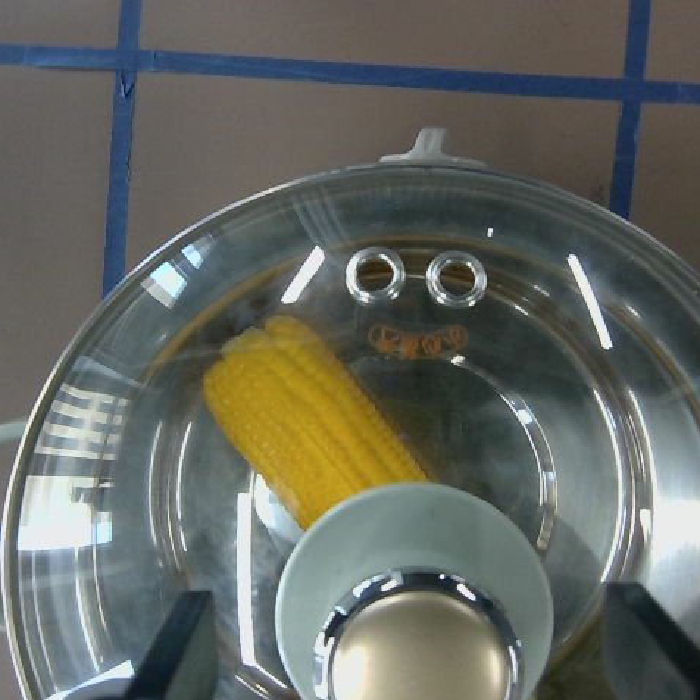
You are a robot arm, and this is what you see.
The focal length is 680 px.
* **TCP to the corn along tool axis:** 0.09 metres.
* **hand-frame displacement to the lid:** Right: 0.07 metres, up: 0.04 metres, forward: 0.12 metres.
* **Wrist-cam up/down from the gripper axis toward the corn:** Up.
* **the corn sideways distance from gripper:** Left: 0.04 metres.
